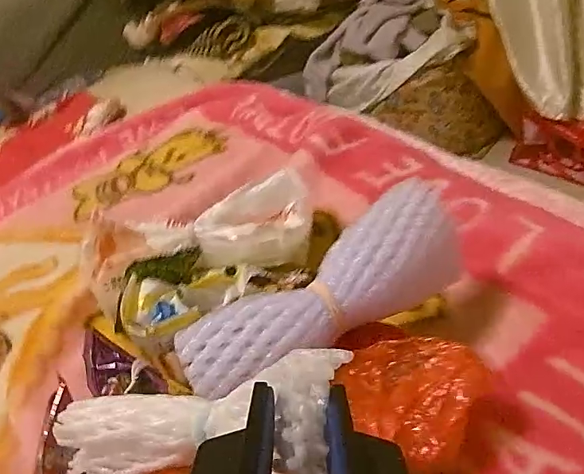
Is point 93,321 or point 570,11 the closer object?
point 93,321

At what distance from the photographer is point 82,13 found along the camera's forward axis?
71.05 inches

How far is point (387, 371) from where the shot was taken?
188mm

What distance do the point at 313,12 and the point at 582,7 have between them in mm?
904

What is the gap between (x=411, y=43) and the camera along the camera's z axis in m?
1.333

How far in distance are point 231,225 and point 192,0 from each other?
1.483m

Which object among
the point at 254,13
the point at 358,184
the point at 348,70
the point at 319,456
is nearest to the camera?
the point at 319,456

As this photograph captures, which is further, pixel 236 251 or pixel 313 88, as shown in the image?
pixel 313 88

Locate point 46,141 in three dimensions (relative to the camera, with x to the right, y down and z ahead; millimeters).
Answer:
(-533, -218, 959)

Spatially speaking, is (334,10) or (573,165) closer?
(573,165)

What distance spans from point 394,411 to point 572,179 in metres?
1.301

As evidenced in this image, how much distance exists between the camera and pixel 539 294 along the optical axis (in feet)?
0.819

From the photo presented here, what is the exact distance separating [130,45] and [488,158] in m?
1.521

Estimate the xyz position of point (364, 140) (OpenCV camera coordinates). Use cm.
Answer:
(6.5, -8.9, 43.9)

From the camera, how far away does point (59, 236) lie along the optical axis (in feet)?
1.620

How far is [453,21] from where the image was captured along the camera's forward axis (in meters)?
1.323

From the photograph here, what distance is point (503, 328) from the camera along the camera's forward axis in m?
0.242

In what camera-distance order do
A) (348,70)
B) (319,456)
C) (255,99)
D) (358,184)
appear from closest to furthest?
(319,456), (358,184), (255,99), (348,70)

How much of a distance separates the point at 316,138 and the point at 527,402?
301 millimetres

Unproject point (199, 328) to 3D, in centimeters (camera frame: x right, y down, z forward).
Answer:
(-4.1, 4.0, 21.2)

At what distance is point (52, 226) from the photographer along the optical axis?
535mm

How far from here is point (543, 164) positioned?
4.222 ft

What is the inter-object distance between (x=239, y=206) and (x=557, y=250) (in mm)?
205
